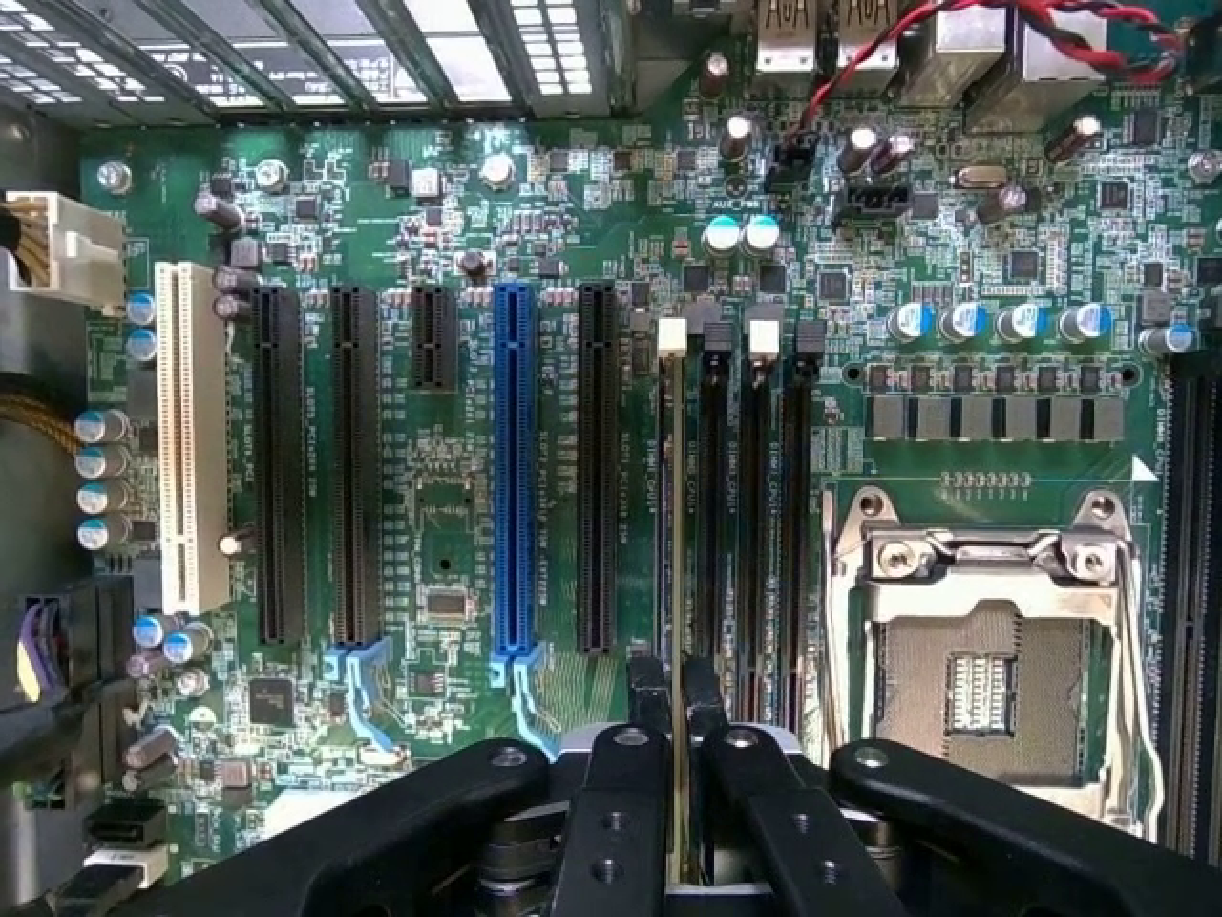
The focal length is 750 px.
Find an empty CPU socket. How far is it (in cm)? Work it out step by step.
Location: (984, 660)
Edge pixels: (834, 648), (1112, 653)
Size in the image = √((1112 - 834)² + (653 - 648)²) = 278 px
Actual size ≈ 6.8 cm
Distance = focal length × actual size / size in the image = 750 × 6.8 / 278 = 18.3 cm
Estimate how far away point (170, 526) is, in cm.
18.1
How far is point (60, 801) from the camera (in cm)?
17.6
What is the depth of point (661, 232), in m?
0.186
